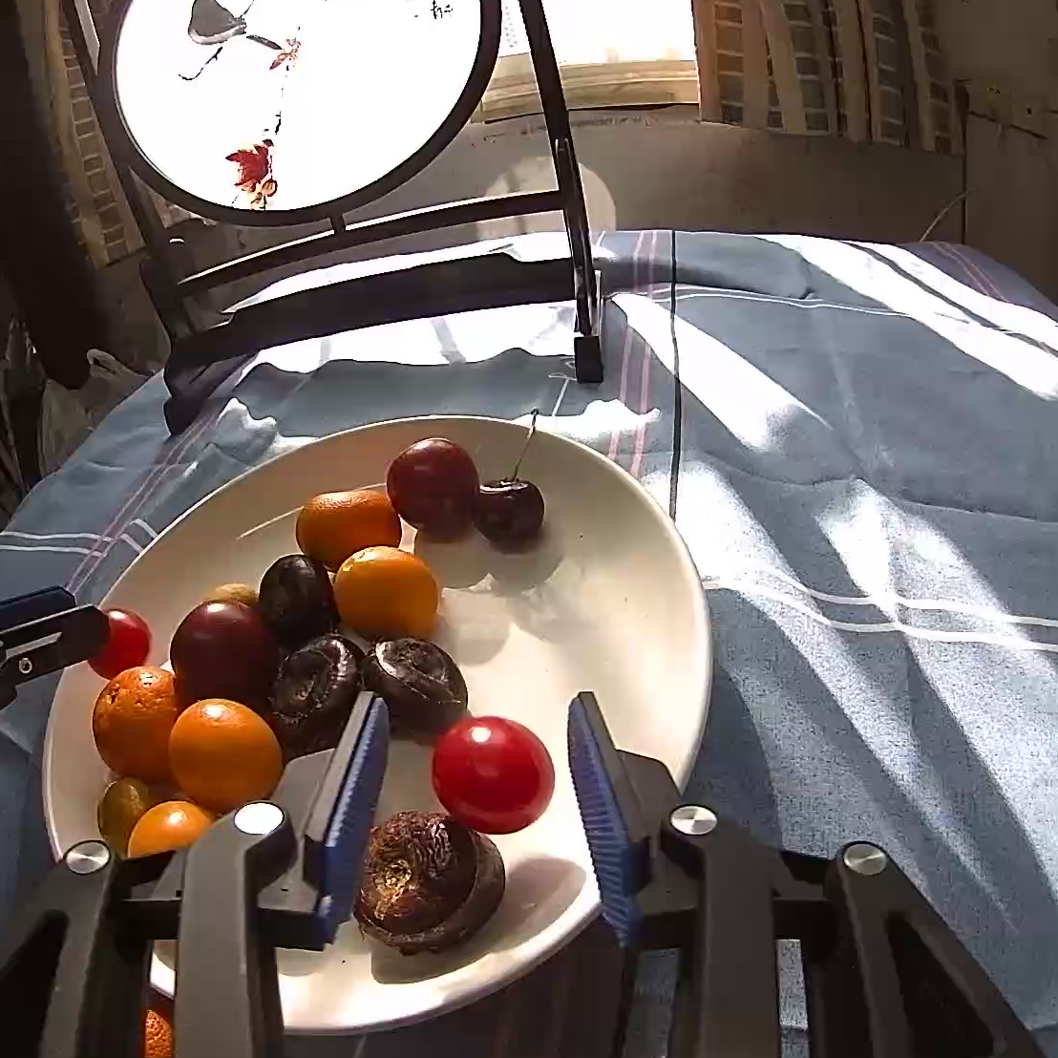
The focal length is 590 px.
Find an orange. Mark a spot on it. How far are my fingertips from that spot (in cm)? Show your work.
Where the fingertips would meet: at (484, 722), depth ≈ 12.9 cm
Orange: at (382, 588), depth ≈ 19.9 cm
Forward = object depth - fingertip depth = 19.9 - 12.9 = 7.0 cm
Right of the fingertips ≈ -3.4 cm
Down from the fingertips ≈ -2.7 cm
Straight-line distance = √(forward² + right² + down²) = √(7.0² + (-3.4)² + (-2.7)²) = 8.2 cm
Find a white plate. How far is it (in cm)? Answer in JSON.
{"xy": [600, 610], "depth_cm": 20.4}
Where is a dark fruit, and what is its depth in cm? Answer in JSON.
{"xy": [430, 881], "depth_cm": 13.0}
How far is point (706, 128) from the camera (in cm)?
73.6
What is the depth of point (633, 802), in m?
0.083
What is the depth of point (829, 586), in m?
0.203
